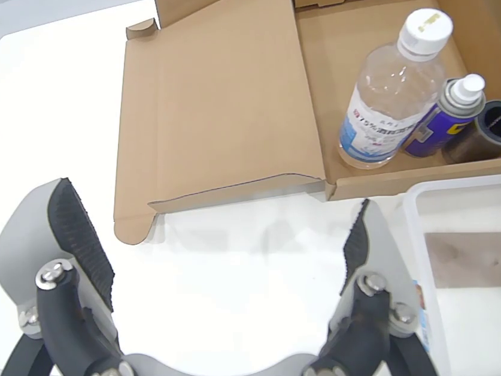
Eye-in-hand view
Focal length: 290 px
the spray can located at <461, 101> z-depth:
0.244 meters
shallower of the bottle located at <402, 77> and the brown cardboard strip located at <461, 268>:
the bottle
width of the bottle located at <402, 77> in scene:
0.064 meters
